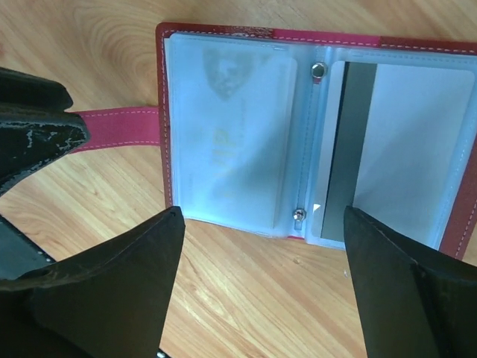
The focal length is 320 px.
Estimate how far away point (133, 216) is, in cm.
20.3
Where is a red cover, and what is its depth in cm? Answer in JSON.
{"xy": [118, 130], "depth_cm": 16.6}
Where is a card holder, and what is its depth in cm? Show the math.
Location: (273, 158)
Edge pixels: (162, 126), (474, 152)
Size in the image = √((474 − 162)² + (152 − 126)²) = 313 px
Real size ≈ 14.7 cm
Distance from the camera = focal length × real size / size in the image = 320 × 14.7 / 313 = 15.0 cm
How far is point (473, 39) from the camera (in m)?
0.124
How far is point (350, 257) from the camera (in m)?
0.134
